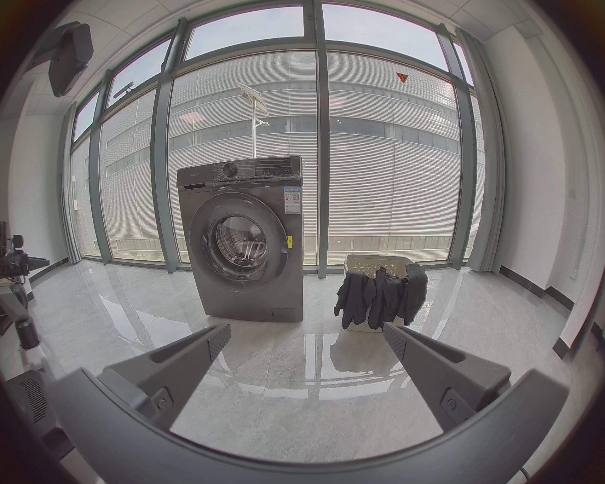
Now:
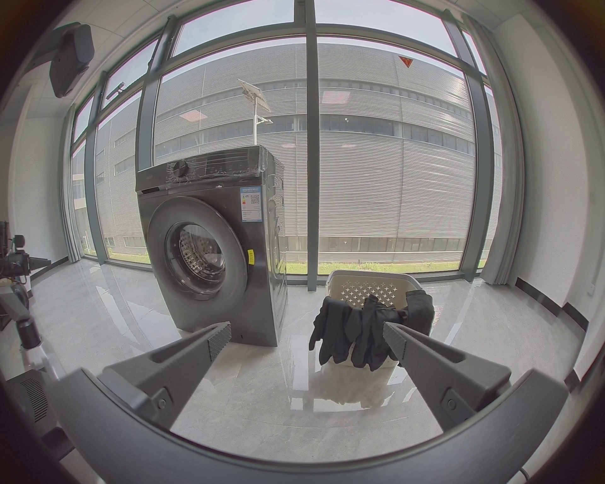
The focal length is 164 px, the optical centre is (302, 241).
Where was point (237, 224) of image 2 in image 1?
[280, 216]
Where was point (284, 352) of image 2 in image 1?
[307, 327]
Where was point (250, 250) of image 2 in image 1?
[289, 237]
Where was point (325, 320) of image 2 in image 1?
[348, 288]
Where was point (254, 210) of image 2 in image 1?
[294, 205]
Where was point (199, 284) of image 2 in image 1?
[236, 269]
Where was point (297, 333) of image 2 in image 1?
[315, 312]
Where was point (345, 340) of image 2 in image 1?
[364, 303]
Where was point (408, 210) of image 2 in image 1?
[400, 209]
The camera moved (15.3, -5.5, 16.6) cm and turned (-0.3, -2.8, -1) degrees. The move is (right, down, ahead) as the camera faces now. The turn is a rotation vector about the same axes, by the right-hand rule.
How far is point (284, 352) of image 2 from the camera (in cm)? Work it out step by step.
Same point in image 1: (307, 327)
Lens distortion: too large to triangulate
Depth ~ 66.7 cm
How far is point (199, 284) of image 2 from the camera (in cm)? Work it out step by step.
Same point in image 1: (236, 269)
Lens distortion: too large to triangulate
Depth ~ 63.5 cm
